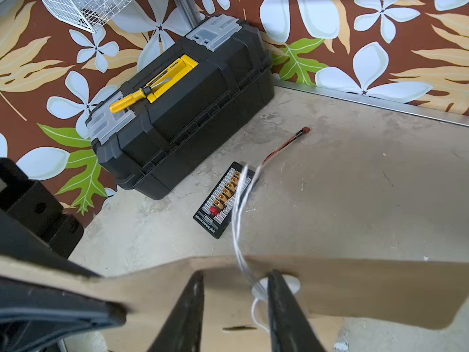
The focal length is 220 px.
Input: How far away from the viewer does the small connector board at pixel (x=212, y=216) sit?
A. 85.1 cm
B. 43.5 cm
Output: B
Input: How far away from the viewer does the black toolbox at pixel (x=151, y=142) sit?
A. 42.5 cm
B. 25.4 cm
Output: A
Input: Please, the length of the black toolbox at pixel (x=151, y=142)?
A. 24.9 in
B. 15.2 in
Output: B
